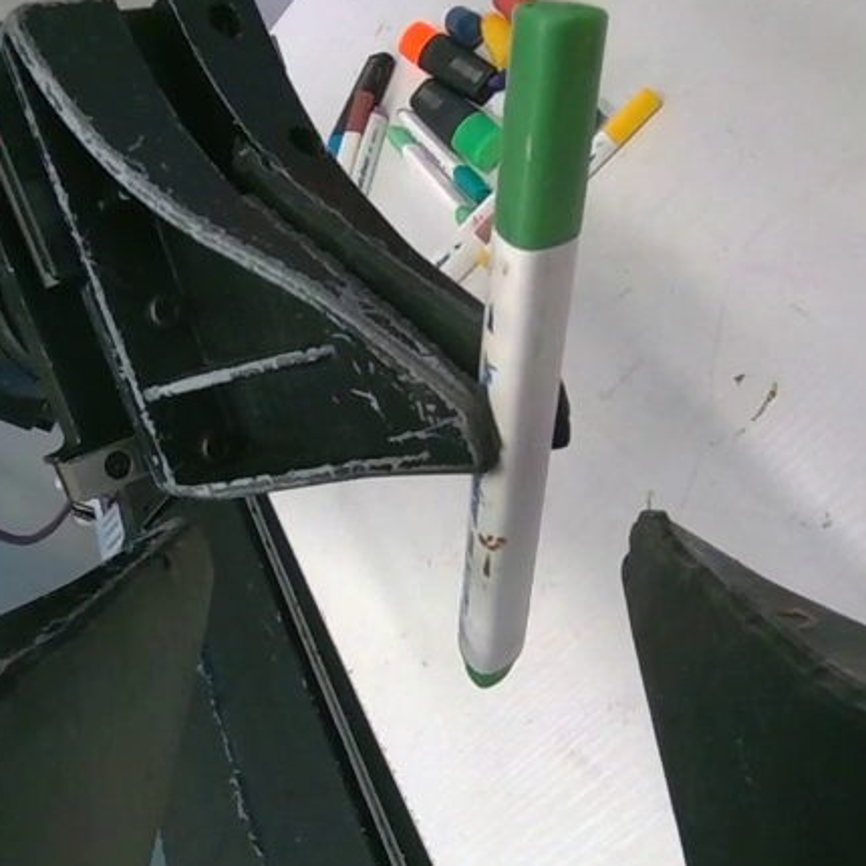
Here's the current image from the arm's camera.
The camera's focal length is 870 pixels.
[request] Is the marker at [562, 29] more than 3 centimeters wide, edge to edge?
1) Yes 2) No
[reply] 2) No
[request] Which one's nearer, the marker at [562, 29] or the yellow cap at [633, 115]?
1) the marker 2) the yellow cap
[reply] 1) the marker
[request] Estimate, in the real 3D scene, the distance from the yellow cap at [633, 115] to the marker at [562, 29].
1) 17.6 centimeters 2) 35.9 centimeters 3) 8.6 centimeters 4) 73.6 centimeters
[reply] 2) 35.9 centimeters
